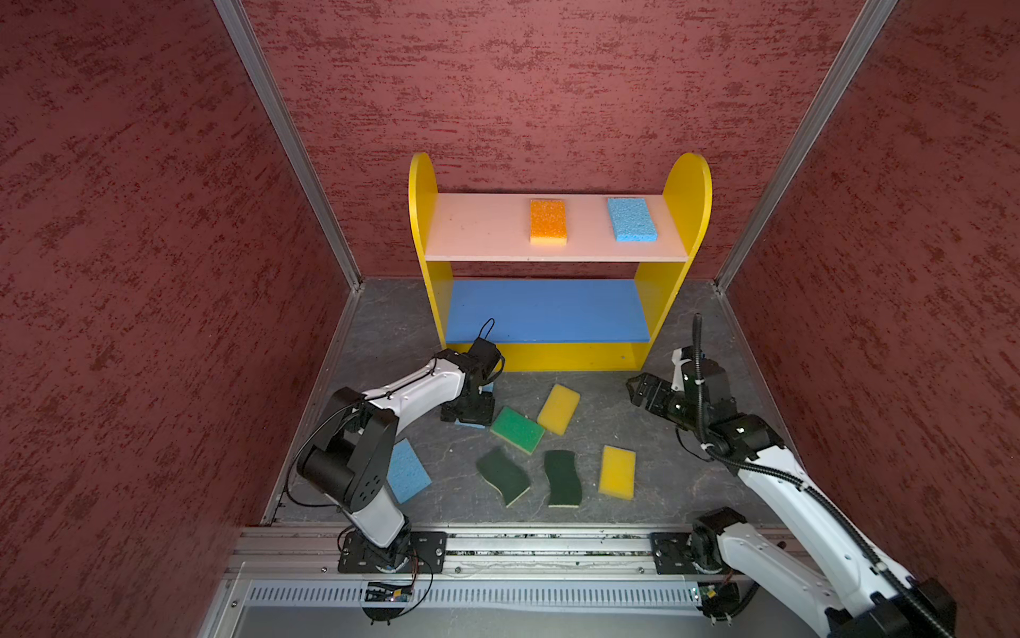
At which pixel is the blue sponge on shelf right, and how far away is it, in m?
(632, 221), 0.752 m
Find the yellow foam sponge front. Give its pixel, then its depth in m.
(617, 478), 0.839 m
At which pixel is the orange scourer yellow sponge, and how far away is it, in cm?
(548, 219), 74.6 cm
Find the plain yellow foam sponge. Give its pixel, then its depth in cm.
(557, 413), 94.2 cm
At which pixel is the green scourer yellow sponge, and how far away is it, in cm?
(520, 431), 90.3 cm
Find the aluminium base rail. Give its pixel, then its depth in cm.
(479, 562), 75.3 cm
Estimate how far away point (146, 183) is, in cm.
57.2
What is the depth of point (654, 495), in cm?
83.4
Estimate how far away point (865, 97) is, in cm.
75.8
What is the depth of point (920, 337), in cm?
64.9
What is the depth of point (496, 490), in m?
0.827
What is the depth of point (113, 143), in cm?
52.9
